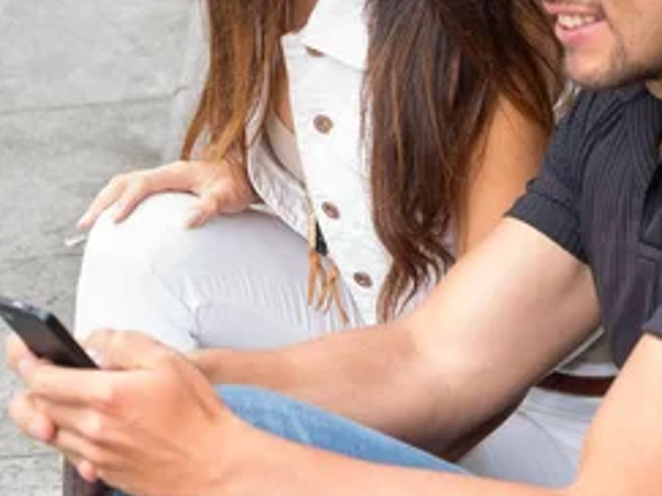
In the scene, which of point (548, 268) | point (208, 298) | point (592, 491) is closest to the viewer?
point (592, 491)

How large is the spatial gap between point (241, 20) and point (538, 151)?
547 millimetres

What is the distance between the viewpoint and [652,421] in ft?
7.41

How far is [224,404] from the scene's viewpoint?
2521mm

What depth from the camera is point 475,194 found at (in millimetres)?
3270

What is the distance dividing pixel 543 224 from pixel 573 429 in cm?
41

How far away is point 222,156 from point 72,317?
1.20 meters

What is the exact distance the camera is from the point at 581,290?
2912 mm

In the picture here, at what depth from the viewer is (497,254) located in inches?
115

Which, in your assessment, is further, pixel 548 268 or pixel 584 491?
pixel 548 268

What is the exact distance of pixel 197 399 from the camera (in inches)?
97.9

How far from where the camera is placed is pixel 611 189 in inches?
106

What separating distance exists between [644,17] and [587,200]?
0.30 metres

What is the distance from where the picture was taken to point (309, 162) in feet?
11.3

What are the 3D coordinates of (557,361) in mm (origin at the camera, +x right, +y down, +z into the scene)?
(280, 140, 2974)

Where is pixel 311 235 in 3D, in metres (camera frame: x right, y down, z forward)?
(-0.03, -0.02, 3.55)

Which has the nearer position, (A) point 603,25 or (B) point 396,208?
(A) point 603,25

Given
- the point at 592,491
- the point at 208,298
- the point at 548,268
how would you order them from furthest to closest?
1. the point at 208,298
2. the point at 548,268
3. the point at 592,491

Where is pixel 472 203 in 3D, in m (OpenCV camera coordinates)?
(0.19, -0.06, 3.27)

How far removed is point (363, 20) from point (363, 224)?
0.95 feet

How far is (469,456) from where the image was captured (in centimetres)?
312

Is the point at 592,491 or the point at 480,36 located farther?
the point at 480,36

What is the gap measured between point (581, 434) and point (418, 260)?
363 mm
